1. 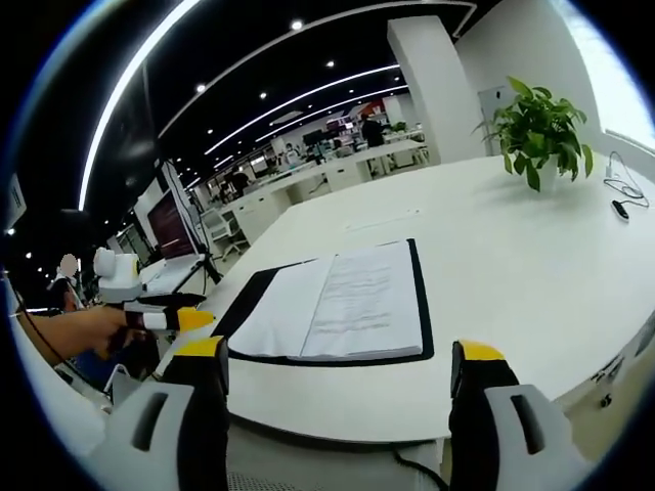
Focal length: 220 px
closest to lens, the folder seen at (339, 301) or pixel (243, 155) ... folder seen at (339, 301)
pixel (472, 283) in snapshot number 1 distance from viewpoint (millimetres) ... 311
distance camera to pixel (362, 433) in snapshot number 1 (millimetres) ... 181
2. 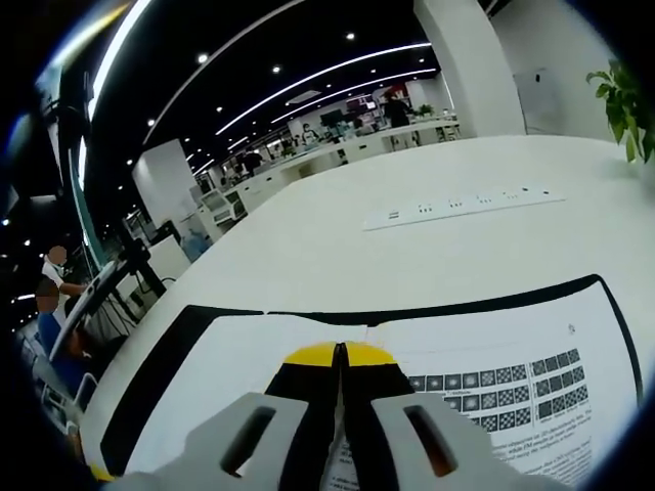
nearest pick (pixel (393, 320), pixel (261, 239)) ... pixel (393, 320)
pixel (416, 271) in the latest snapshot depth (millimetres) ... 172
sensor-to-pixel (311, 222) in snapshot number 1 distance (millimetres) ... 889
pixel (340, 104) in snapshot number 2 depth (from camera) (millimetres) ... 5151
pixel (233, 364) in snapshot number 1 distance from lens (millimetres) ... 341
